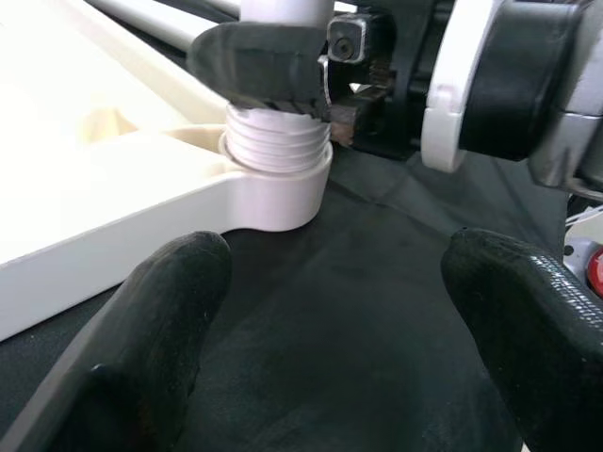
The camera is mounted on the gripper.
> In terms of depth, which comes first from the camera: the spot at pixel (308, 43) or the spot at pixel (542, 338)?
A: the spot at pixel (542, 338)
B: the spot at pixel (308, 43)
A
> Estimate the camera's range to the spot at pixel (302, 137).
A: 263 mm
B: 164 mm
B
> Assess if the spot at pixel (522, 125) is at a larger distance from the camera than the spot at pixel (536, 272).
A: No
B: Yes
B
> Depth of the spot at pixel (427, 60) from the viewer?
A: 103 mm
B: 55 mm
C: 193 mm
A
